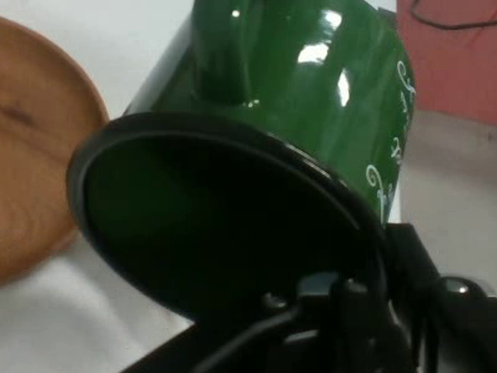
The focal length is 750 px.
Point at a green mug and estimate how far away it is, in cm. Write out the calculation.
Position in the image: (244, 176)
Edges: (161, 302), (366, 3)
Span in pixels = √((366 - 161)² + (302 - 3)²) = 363 px
Real span ≈ 9.9 cm
Depth = focal length · real span / span in pixels = 750 · 9.9 / 363 = 20.5 cm
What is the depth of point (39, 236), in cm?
33.9
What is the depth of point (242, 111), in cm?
15.5
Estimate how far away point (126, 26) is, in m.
0.439
